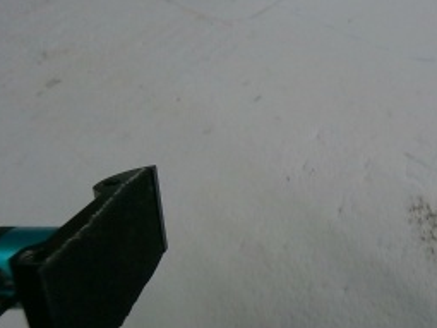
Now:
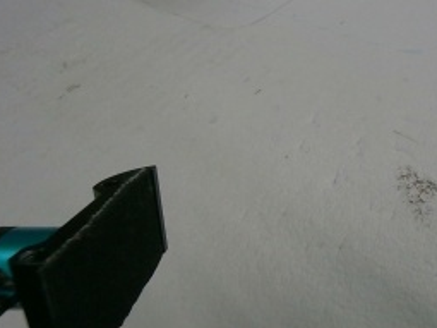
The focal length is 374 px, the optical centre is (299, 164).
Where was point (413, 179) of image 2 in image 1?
[426, 212]
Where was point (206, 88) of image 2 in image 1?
[200, 91]
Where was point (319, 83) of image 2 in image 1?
[324, 92]
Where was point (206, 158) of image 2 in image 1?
[200, 176]
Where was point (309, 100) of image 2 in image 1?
[313, 112]
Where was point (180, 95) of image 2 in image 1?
[172, 98]
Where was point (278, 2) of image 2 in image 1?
out of view
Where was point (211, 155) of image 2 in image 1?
[205, 172]
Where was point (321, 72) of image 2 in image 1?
[326, 79]
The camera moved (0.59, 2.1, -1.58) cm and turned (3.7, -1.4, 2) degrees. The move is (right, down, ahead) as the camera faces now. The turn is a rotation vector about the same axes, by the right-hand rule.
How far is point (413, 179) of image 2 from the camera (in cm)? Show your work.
Match in image 1: (426, 212)
Lens distortion: small
Without the rotation = (426, 212) rotated by (-3.7, 1.4, -2) degrees = (440, 233)
Shift in y = 233 − 179 = 54 px
Pixels from centre = 233 − 164 = 69 px
Depth = (focal length × move down − pixels from centre × move ahead) ÷ shift = (374 × 2.1 − 69 × (-1.58)) ÷ 54 = (785.4 − (-109.02)) ÷ 54 = 894.42 ÷ 54 = 16.6 cm
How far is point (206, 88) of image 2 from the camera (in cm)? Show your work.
Match in image 1: (200, 91)
Lens distortion: small
Without the rotation = (200, 91) rotated by (-3.7, 1.4, -2) degrees = (209, 119)
Shift in y = 119 − 88 = 31 px
Pixels from centre = 119 − 164 = -45 px
Depth = (focal length × move down − pixels from centre × move ahead) ÷ shift = (374 × 2.1 − (-45) × (-1.58)) ÷ 31 = (785.4 − 71.1) ÷ 31 = 714.3 ÷ 31 = 23.0 cm
